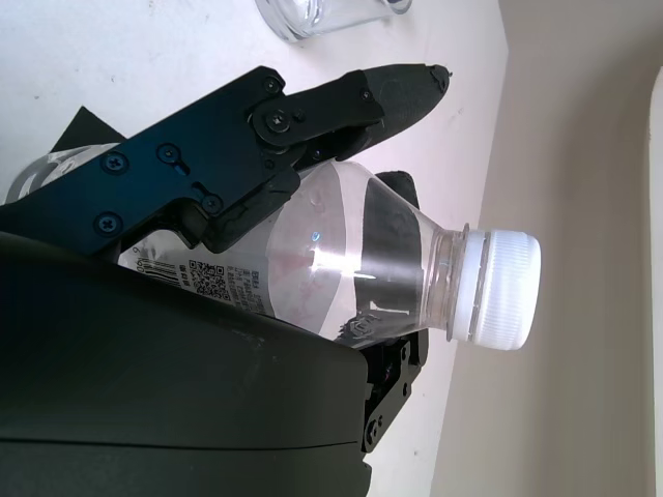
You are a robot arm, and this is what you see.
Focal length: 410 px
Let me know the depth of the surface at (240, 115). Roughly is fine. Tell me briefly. It's about 79 millimetres away.
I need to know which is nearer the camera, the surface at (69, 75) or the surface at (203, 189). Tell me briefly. The closer one is the surface at (203, 189).
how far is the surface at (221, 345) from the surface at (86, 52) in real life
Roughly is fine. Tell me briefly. Approximately 184 millimetres.
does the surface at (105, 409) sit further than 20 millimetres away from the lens Yes
